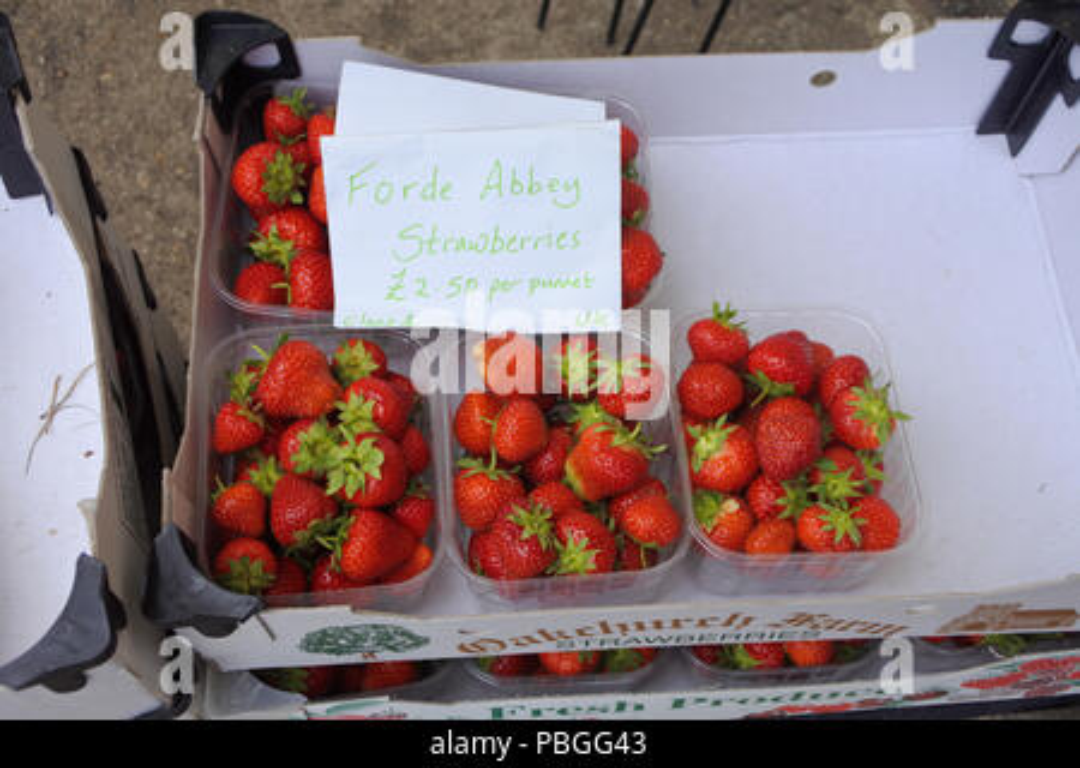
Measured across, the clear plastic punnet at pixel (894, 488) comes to 0.106 metres.
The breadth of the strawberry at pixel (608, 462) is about 0.032 metres.
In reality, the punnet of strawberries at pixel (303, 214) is 0.097 metres wide.
